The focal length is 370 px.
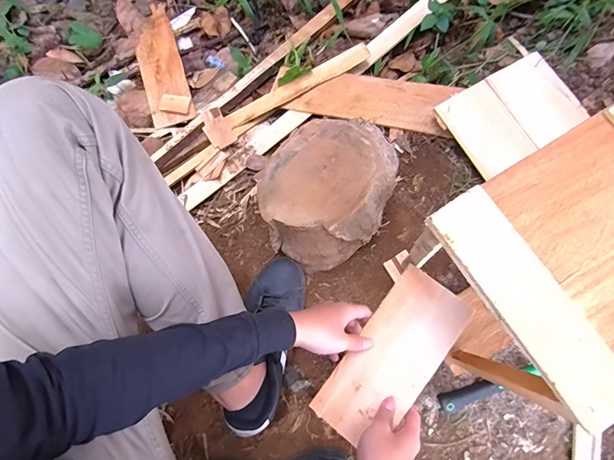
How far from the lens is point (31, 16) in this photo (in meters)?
0.952

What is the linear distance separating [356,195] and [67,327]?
376mm

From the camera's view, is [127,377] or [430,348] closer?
[127,377]

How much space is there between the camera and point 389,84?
0.801 m

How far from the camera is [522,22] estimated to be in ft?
2.500

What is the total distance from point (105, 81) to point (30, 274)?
757 millimetres

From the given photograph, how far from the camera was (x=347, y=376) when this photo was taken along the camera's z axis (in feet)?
1.699

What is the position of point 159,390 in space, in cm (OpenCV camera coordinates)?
(-14.4, 15.8, 36.4)

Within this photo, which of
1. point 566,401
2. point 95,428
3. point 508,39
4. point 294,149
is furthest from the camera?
point 508,39

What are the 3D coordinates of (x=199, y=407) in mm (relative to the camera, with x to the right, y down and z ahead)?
(-186, 306, 639)

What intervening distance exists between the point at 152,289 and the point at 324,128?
13.47 inches

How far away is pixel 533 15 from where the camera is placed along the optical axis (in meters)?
0.750

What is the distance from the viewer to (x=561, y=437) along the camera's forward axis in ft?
2.113

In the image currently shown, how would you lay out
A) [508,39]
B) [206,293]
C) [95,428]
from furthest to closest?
[508,39], [206,293], [95,428]

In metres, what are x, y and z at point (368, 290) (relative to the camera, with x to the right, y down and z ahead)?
(0.106, 0.104, 0.639)

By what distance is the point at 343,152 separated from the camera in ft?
1.821

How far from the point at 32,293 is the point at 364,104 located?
0.669 m

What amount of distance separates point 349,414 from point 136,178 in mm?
406

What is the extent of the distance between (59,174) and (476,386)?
2.105 feet

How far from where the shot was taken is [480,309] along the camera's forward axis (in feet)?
1.988

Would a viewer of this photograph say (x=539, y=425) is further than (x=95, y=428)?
Yes

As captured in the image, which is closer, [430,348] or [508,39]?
[430,348]

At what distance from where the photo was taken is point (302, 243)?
0.593 m
